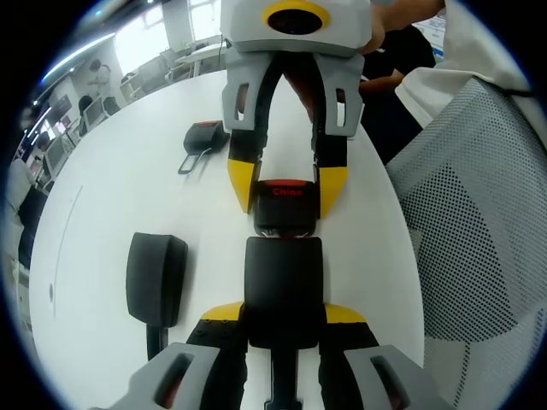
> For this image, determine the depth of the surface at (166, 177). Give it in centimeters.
18.1cm
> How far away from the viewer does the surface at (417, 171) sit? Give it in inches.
6.0in
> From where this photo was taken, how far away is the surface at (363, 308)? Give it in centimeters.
11.8cm
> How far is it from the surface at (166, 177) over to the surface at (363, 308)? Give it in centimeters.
24.2cm
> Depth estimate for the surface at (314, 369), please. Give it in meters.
0.092m
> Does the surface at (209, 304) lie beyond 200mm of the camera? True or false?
false
